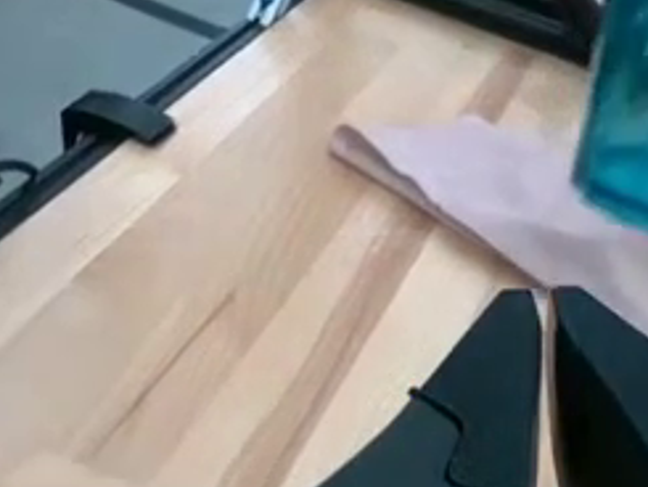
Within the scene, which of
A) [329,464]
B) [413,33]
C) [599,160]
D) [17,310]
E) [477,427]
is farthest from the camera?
[413,33]

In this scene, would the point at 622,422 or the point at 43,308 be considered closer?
the point at 622,422

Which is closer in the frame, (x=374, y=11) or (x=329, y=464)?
(x=329, y=464)

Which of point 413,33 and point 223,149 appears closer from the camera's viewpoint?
point 223,149

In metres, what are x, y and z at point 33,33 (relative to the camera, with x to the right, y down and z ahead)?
(-0.672, -0.496, 2.096)

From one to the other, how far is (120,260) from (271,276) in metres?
0.07

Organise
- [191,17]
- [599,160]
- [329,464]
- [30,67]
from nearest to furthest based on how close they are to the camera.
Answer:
1. [599,160]
2. [329,464]
3. [30,67]
4. [191,17]

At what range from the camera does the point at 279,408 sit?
0.39 metres

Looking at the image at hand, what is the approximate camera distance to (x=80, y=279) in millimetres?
432

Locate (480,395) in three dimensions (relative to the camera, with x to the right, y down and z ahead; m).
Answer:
(0.014, 0.013, 0.074)

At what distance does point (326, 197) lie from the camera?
0.50 meters

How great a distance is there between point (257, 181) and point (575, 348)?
0.42m

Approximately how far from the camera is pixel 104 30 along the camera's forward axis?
2142 millimetres

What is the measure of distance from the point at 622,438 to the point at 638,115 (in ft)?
0.81

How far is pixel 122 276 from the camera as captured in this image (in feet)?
1.43

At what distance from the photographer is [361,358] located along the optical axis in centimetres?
41.4

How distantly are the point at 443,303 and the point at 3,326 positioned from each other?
20.6cm

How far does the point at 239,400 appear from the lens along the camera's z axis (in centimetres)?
39.0

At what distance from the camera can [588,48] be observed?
63.8cm

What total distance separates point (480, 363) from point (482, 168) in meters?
0.44

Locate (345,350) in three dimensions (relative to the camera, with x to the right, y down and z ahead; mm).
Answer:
(12, 51, 417)

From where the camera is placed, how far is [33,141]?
1.81 metres

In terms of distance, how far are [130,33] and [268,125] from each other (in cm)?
172.1
